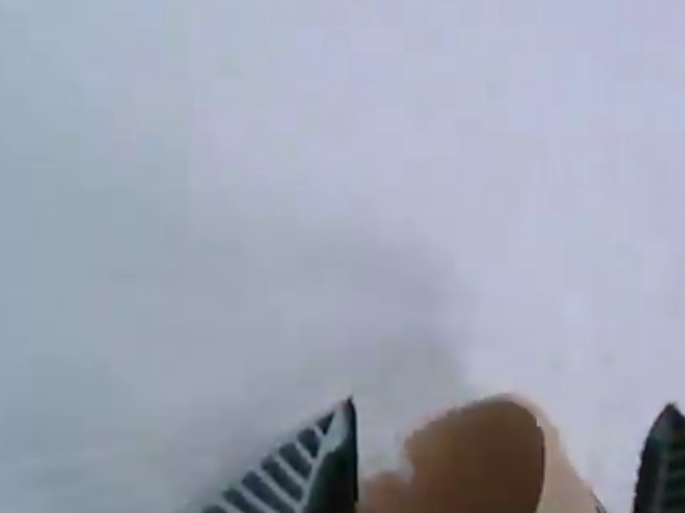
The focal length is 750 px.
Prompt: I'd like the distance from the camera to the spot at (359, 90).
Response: around 6.3 inches

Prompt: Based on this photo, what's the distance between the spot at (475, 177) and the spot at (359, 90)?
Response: around 1.2 inches

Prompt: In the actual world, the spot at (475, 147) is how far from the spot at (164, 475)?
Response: around 4.4 inches

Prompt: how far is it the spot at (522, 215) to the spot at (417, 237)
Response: around 0.9 inches

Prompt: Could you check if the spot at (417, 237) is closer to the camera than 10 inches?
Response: yes

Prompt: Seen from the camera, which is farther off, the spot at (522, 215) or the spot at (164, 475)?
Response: the spot at (164, 475)

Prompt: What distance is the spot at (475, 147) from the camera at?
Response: around 6.2 inches

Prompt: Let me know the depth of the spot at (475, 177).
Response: around 6.3 inches

